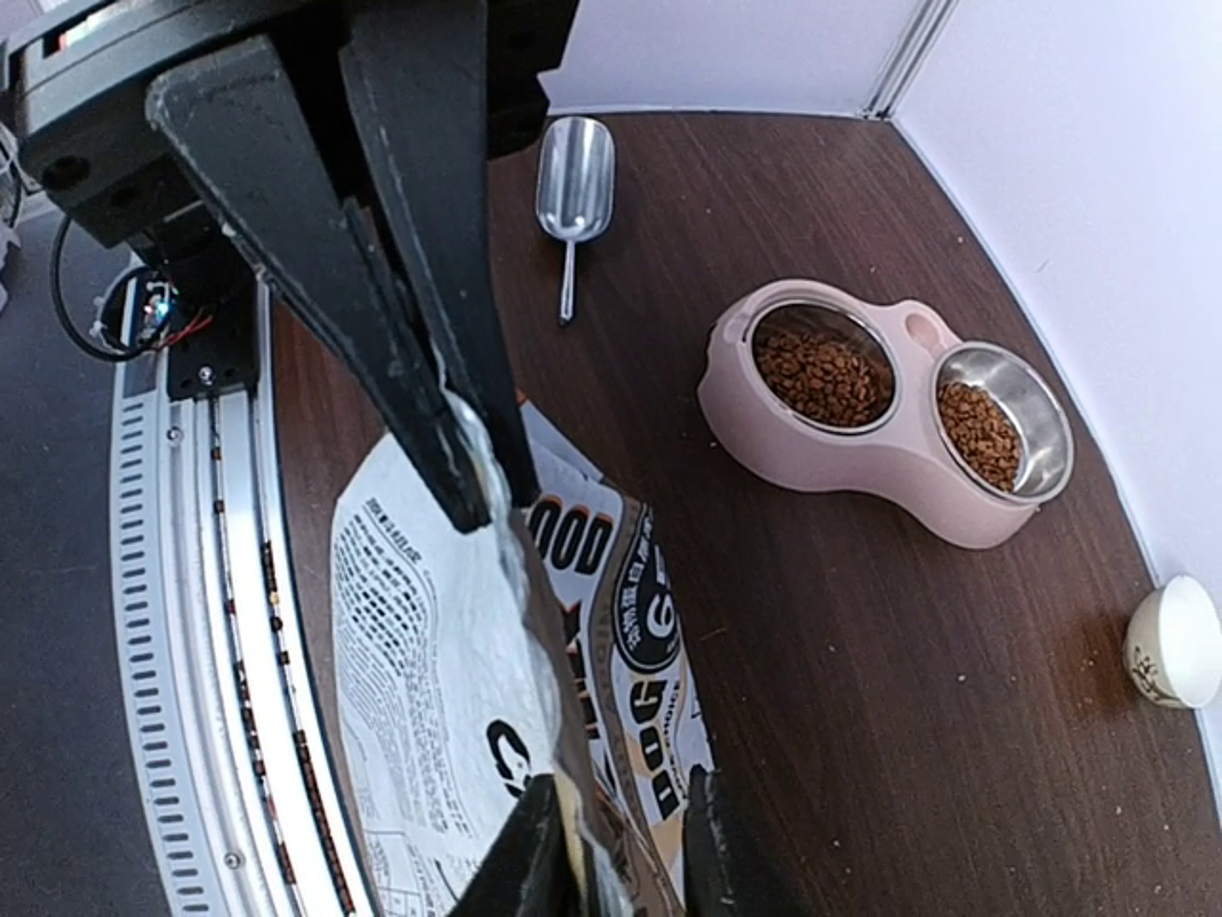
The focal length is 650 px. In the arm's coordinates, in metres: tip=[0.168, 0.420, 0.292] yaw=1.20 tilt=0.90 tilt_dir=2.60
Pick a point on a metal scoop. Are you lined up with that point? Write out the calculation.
Metal scoop: at (575, 195)
Going straight down, the gripper lands at: (531, 770)
Error right in the picture ≈ 0.012 m
Error up in the picture ≈ 0.390 m
Picture right, in the arm's axes = (cos(yaw), sin(yaw)) = (cos(1.20), sin(1.20)) = (0.362, 0.932)
Picture up, in the arm's axes = (-sin(yaw), cos(yaw)) = (-0.932, 0.362)
Move = error right × picture right + error up × picture up = 0.012 × (0.362, 0.932) + 0.390 × (-0.932, 0.362) = (-0.359, 0.152) m
Target = tip + move = (0.168, 0.420) + (-0.359, 0.152) = (-0.191, 0.572) m
Distance to move = √((-0.359)² + 0.152²) = 0.390 m
Lined up (within 0.02 m)? 0.390 ≥ 0.02, so no
